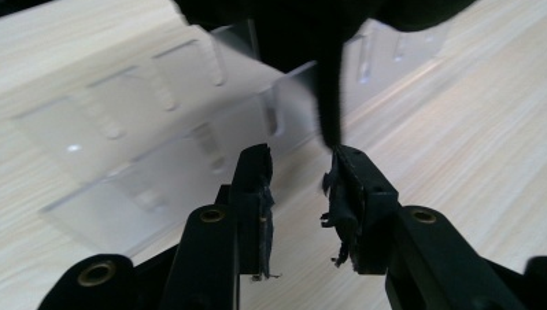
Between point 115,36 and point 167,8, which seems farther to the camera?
point 167,8

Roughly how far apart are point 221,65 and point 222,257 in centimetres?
16.6

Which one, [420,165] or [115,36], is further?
[115,36]

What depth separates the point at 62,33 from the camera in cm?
32.8

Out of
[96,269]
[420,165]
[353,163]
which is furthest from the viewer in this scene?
[420,165]

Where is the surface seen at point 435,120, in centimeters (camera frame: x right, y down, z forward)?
(12.2, -2.6, 22.3)

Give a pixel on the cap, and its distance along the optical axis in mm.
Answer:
(328, 102), 160 mm

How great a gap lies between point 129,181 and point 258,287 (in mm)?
88

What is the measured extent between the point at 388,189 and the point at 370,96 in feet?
0.58

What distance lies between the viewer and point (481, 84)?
0.796ft

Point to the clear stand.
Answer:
(150, 147)

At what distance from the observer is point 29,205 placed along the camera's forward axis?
200 millimetres

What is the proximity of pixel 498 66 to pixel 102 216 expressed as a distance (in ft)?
1.03

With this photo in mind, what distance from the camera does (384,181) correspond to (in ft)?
0.27

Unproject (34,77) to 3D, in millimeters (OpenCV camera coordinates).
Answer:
(-228, -74, 284)

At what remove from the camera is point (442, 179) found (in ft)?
0.64

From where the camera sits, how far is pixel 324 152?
0.694 feet

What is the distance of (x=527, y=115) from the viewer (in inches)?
8.68

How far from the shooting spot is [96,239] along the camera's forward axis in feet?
0.45
